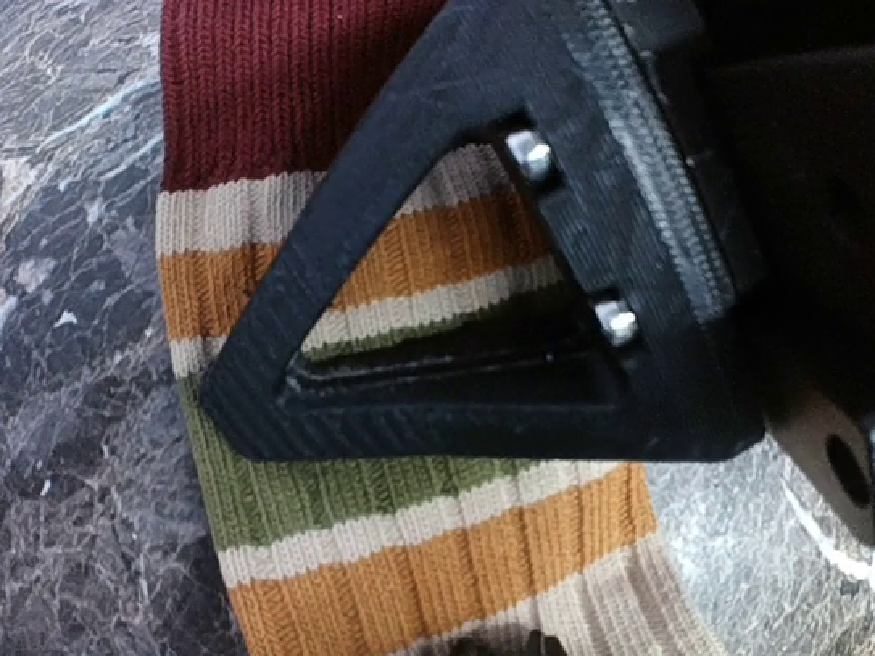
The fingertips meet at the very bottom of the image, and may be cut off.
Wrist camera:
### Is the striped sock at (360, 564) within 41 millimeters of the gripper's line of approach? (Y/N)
Y.

